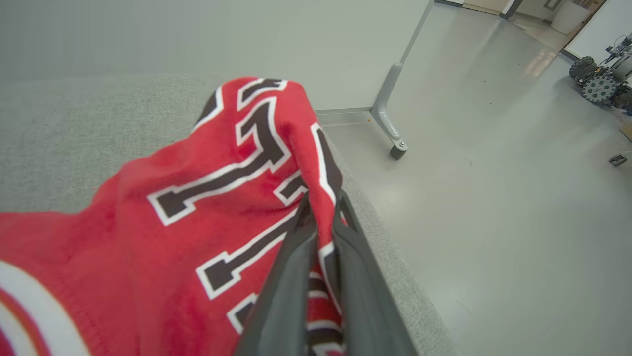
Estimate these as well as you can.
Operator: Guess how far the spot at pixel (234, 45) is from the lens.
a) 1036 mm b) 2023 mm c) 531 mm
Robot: c)
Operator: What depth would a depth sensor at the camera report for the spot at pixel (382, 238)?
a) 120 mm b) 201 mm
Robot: b)
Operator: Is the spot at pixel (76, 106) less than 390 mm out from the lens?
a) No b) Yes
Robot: b)
